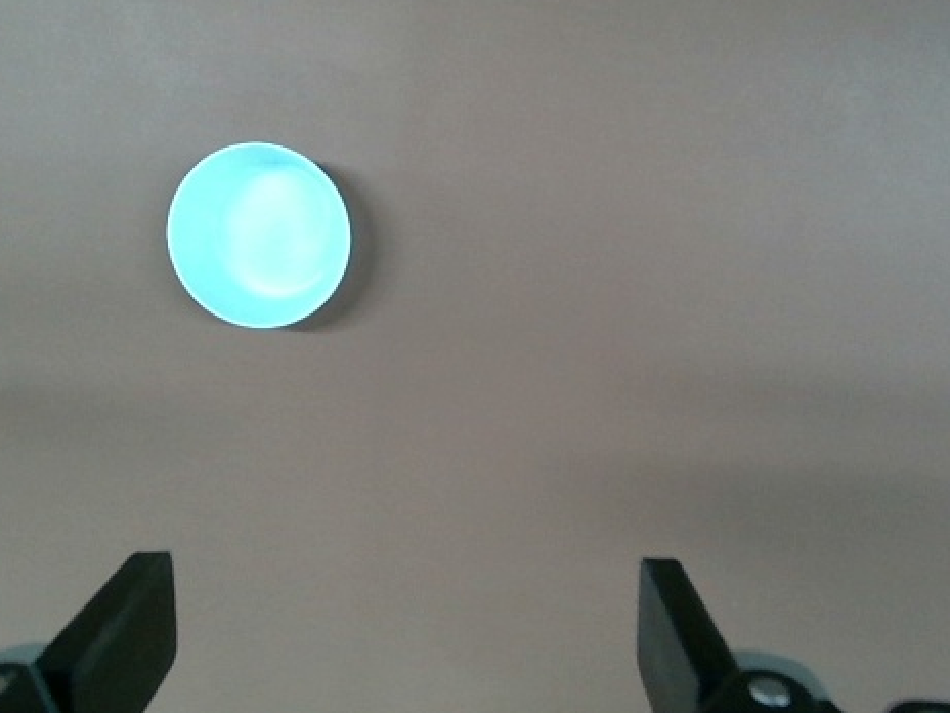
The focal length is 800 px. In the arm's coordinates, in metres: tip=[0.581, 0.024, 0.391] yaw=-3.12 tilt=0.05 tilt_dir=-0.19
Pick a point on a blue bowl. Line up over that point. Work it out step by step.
Blue bowl: at (258, 232)
Going straight down, the gripper lands at: (474, 314)
Gap right in the picture: about -0.149 m
Gap up in the picture: about 0.059 m
Picture right, in the arm's axes = (cos(yaw), sin(yaw)) = (cos(-3.12), sin(-3.12)) = (-1.000, -0.022)
Picture up, in the arm's axes = (-sin(yaw), cos(yaw)) = (0.022, -1.000)
Move = gap right * picture right + gap up * picture up = -0.149 * (-1.000, -0.022) + 0.059 * (0.022, -1.000) = (0.150, -0.056) m
Target = tip + move = (0.581, 0.024) + (0.150, -0.056) = (0.731, -0.032) m
Length of the move = sqrt(0.150^2 + (-0.056)^2) = 0.160 m
Lined up already (within 0.02 m)? 0.160 >= 0.02, so no
